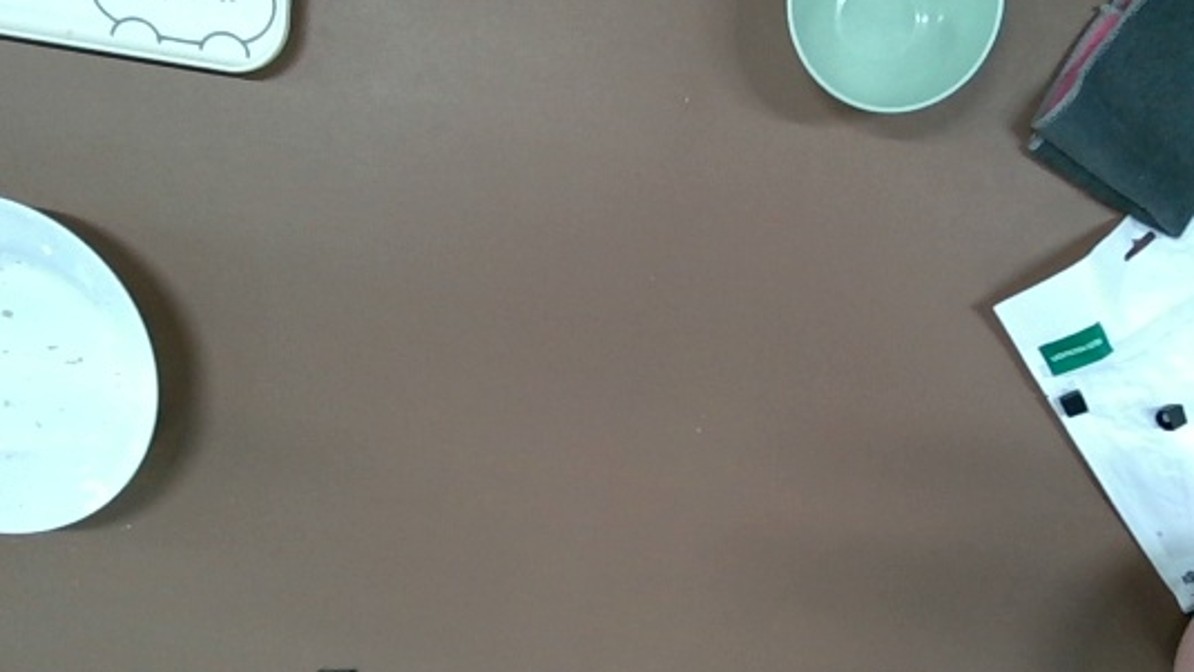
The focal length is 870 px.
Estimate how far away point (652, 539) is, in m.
0.60
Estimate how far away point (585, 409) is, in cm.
58.7
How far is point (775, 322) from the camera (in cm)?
57.2
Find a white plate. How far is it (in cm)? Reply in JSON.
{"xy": [41, 394], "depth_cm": 58.5}
